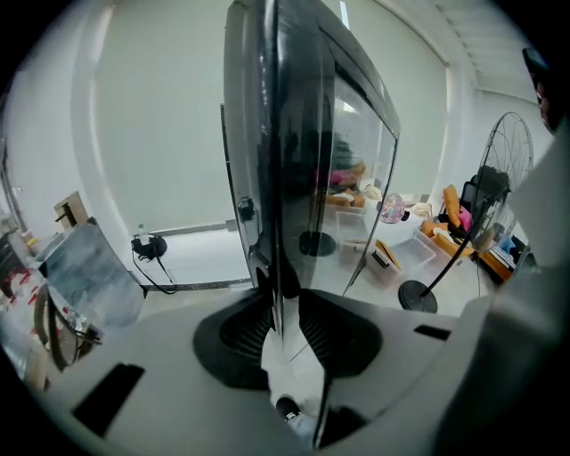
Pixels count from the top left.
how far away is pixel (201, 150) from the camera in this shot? Judging by eye, pixel (201, 150) is 0.627 m from the camera.
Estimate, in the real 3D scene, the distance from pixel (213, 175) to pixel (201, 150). The estimated distance from pixel (201, 150) to pixel (213, 175) is 0.160 m.
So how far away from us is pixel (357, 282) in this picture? Pixel (357, 282) has a depth from the camera of 0.978 m.
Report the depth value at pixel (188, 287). The camera is separated from pixel (188, 287) by 0.880 m.
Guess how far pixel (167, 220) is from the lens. Along the camera's viewing axis, pixel (167, 220) is 0.785 m out.
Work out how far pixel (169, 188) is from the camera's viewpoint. Seen from the camera, pixel (169, 188) lies at a depth of 0.676 m.
